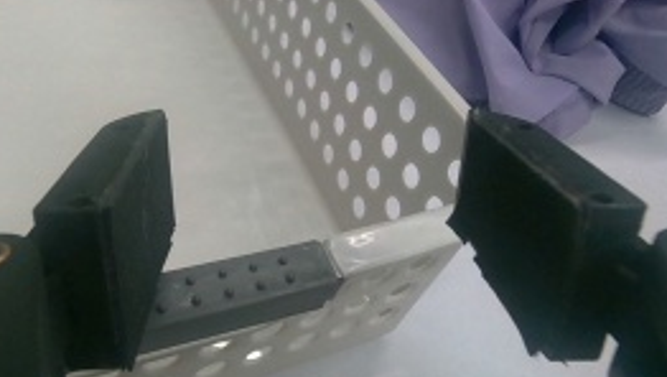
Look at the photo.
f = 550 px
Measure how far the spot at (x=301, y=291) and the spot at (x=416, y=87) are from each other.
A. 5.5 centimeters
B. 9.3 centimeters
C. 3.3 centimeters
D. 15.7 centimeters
B.
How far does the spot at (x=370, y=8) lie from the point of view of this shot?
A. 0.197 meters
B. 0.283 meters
A.
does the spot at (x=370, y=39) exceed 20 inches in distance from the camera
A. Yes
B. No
B.
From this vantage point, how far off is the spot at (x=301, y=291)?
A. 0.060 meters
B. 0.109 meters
B.
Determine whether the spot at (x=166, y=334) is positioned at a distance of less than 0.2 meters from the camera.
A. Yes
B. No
A.
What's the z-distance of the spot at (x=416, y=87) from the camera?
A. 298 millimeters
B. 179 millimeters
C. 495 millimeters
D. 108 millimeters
B.
